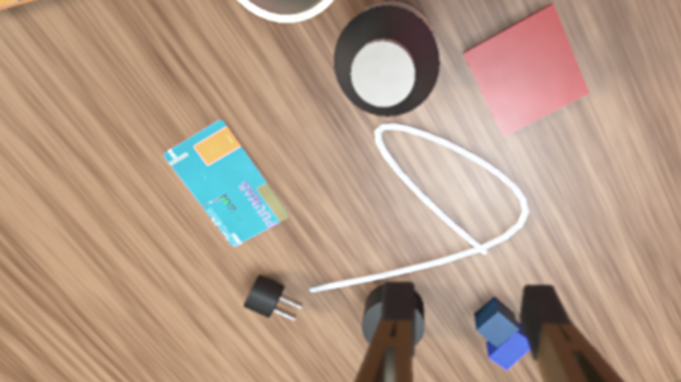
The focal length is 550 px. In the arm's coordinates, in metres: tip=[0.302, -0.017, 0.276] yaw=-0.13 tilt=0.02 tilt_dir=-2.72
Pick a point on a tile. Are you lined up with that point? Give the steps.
Tile: pixel (526, 71)
Where the gripper would land: (435, 87)
Error right in the picture ≈ 0.060 m
Error up in the picture ≈ 0.014 m
Picture right, in the arm's axes = (cos(yaw), sin(yaw)) = (cos(-0.13), sin(-0.13)) = (0.992, -0.130)
Picture up, in the arm's axes = (-sin(yaw), cos(yaw)) = (0.130, 0.992)
Move = error right * picture right + error up * picture up = 0.060 * (0.992, -0.130) + 0.014 * (0.130, 0.992) = (0.061, 0.006) m
Target = tip + move = (0.302, -0.017) + (0.061, 0.006) = (0.363, -0.011) m
Distance to move = sqrt(0.061^2 + 0.006^2) = 0.061 m
Lined up (within 0.02 m)? 0.061 >= 0.02, so no
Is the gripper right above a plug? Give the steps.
Plug: pixel (268, 298)
Where the gripper would land: (435, 87)
Error right in the picture ≈ -0.120 m
Error up in the picture ≈ -0.159 m
Picture right, in the arm's axes = (cos(yaw), sin(yaw)) = (cos(-0.13), sin(-0.13)) = (0.992, -0.130)
Picture up, in the arm's axes = (-sin(yaw), cos(yaw)) = (0.130, 0.992)
Move = error right * picture right + error up * picture up = -0.120 * (0.992, -0.130) + (-0.159) * (0.130, 0.992) = (-0.140, -0.142) m
Target = tip + move = (0.302, -0.017) + (-0.140, -0.142) = (0.162, -0.159) m
Distance to move = sqrt((-0.140)^2 + (-0.142)^2) = 0.199 m
Lined up (within 0.02 m)? 0.199 >= 0.02, so no
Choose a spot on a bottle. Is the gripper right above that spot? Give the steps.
Bottle: pixel (387, 59)
Where the gripper would land: (435, 87)
Error right in the picture ≈ -0.028 m
Error up in the picture ≈ 0.034 m
Picture right, in the arm's axes = (cos(yaw), sin(yaw)) = (cos(-0.13), sin(-0.13)) = (0.992, -0.130)
Picture up, in the arm's axes = (-sin(yaw), cos(yaw)) = (0.130, 0.992)
Move = error right * picture right + error up * picture up = -0.028 * (0.992, -0.130) + 0.034 * (0.130, 0.992) = (-0.023, 0.037) m
Target = tip + move = (0.302, -0.017) + (-0.023, 0.037) = (0.279, 0.020) m
Distance to move = sqrt((-0.023)^2 + 0.037^2) = 0.044 m
Lined up (within 0.02 m)? 0.044 >= 0.02, so no
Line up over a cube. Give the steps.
Cube: pixel (495, 322)
Where the gripper would land: (435, 87)
Error right in the picture ≈ 0.055 m
Error up in the picture ≈ -0.173 m
Picture right, in the arm's axes = (cos(yaw), sin(yaw)) = (cos(-0.13), sin(-0.13)) = (0.992, -0.130)
Picture up, in the arm's axes = (-sin(yaw), cos(yaw)) = (0.130, 0.992)
Move = error right * picture right + error up * picture up = 0.055 * (0.992, -0.130) + (-0.173) * (0.130, 0.992) = (0.032, -0.179) m
Target = tip + move = (0.302, -0.017) + (0.032, -0.179) = (0.334, -0.196) m
Distance to move = sqrt(0.032^2 + (-0.179)^2) = 0.182 m
Lined up already (within 0.02 m)? 0.182 >= 0.02, so no
